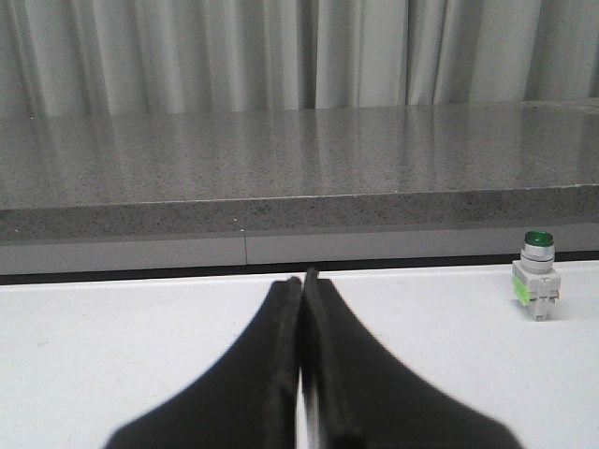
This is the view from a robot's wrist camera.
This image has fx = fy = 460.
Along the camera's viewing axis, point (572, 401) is 0.344 metres out.
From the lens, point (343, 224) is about 0.525 metres away.
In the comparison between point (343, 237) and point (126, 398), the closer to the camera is point (126, 398).
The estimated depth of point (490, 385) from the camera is 0.364 metres.
